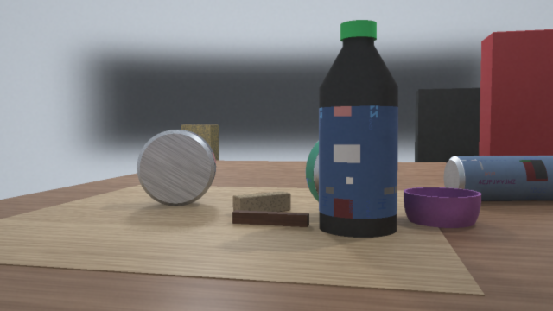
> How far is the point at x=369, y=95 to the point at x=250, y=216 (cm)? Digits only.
15.0
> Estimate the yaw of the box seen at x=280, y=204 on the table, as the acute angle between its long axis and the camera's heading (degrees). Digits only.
60
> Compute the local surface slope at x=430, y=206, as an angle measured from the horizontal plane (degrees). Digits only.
86
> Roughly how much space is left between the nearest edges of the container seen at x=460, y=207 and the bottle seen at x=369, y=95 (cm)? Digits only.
2.0
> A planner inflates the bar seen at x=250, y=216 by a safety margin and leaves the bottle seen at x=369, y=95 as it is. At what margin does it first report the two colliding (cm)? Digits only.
1.0
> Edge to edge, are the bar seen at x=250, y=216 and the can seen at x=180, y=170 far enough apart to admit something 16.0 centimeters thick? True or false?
False
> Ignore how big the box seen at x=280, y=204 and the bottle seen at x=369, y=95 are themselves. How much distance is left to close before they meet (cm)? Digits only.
6.9
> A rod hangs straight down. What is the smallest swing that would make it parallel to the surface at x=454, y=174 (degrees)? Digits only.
1
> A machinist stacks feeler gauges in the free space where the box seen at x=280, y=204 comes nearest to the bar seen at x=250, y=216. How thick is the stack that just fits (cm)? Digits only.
2.4
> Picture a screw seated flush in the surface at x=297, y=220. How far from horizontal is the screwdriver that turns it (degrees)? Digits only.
0
